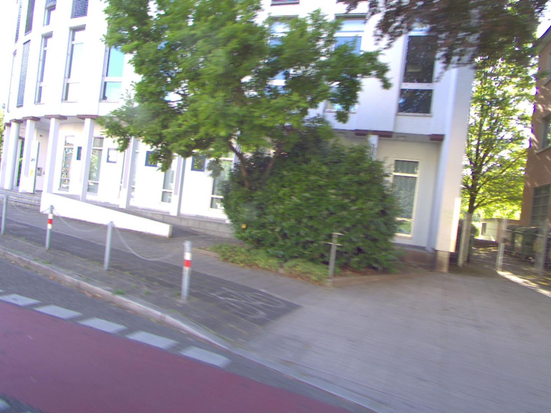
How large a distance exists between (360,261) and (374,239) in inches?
24.3

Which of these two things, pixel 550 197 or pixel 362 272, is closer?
pixel 362 272

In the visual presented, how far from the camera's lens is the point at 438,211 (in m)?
10.1

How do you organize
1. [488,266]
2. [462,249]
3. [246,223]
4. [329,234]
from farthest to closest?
1. [488,266]
2. [462,249]
3. [246,223]
4. [329,234]

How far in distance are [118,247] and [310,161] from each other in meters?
5.25

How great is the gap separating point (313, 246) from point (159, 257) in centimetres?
355

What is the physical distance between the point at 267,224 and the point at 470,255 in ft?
27.4

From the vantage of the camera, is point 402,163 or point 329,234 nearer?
point 329,234

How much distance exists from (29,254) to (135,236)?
3758 millimetres

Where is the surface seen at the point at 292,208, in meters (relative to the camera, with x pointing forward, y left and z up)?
(7.30, -0.37, -0.04)

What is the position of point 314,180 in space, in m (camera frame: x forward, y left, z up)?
(7.25, -0.85, 0.54)

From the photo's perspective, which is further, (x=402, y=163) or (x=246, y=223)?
(x=402, y=163)

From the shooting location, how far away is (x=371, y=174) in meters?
7.16

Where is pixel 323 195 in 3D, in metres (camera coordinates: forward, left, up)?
(7.20, -1.02, 0.22)

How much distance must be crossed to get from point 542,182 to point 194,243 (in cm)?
1608

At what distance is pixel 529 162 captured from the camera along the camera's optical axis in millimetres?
17262

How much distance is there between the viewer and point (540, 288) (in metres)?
8.64

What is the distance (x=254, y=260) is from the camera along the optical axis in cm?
783

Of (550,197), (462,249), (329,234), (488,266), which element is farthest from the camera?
(550,197)

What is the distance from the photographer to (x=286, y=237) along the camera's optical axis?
7.91m

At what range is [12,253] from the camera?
677cm

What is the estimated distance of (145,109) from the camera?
823 cm

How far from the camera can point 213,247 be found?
9.28m
